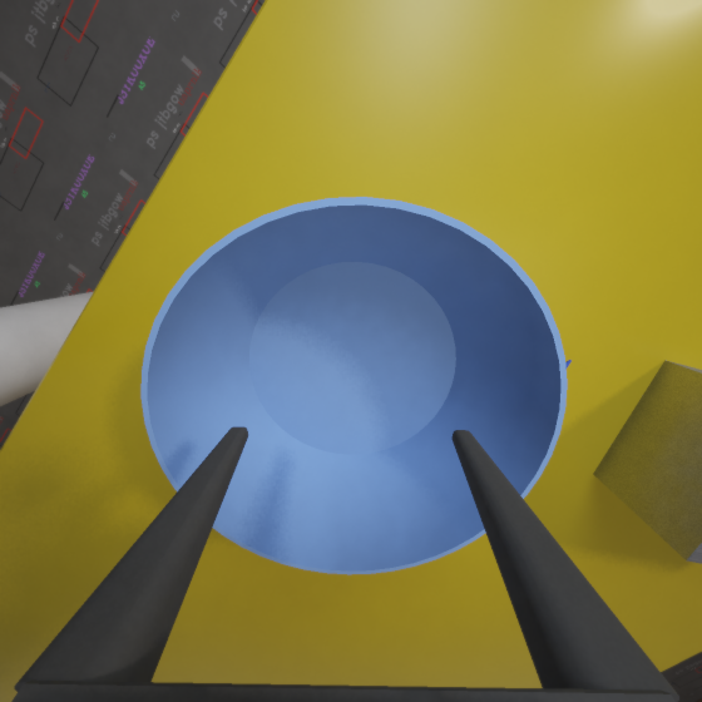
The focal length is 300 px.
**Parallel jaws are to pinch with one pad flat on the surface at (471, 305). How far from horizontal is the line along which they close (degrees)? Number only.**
22

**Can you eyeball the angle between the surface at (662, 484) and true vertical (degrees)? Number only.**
0

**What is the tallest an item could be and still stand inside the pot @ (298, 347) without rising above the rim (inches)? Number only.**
2.6

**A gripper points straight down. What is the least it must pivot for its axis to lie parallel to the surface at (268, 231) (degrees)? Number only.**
8

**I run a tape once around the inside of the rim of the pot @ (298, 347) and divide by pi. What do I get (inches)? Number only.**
6.7

